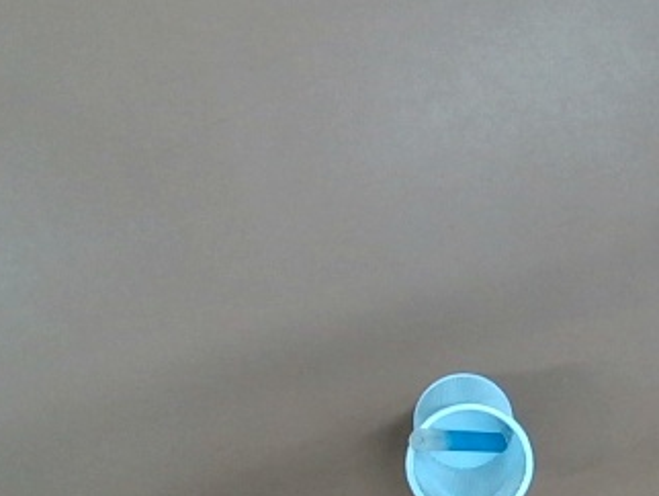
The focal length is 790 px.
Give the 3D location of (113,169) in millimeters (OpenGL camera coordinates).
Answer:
(-172, 63, -670)

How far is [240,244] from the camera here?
2.167 feet

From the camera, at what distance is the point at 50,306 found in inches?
26.98

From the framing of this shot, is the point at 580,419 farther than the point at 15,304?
No

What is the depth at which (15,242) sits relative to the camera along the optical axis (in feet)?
2.25

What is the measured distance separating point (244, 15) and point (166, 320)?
254 mm

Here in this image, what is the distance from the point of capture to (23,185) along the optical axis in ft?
2.23

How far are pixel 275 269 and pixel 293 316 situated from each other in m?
0.04

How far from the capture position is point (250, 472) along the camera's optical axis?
0.67 meters

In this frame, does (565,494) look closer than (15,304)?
Yes

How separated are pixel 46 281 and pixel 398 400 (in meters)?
0.30

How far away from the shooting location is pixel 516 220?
24.76 inches

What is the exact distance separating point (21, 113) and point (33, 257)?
0.12 meters

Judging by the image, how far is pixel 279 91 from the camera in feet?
2.12

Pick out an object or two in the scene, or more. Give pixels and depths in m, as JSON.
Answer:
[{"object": "blue marker", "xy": [467, 441], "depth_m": 0.624}]

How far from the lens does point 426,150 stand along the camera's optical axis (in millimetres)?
635

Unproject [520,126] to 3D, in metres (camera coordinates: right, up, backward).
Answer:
(0.153, 0.097, -0.623)

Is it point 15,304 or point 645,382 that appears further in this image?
point 15,304
